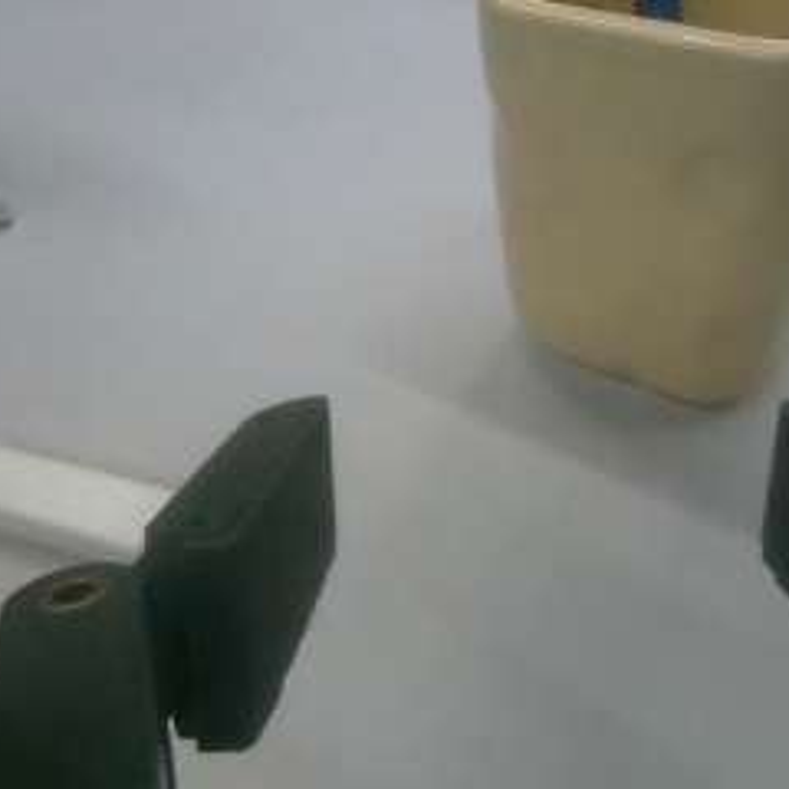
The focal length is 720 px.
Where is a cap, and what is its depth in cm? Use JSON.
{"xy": [18, 488], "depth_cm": 19.7}
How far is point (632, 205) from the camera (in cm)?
16.4
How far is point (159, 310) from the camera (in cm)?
26.8
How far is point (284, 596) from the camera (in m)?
0.079
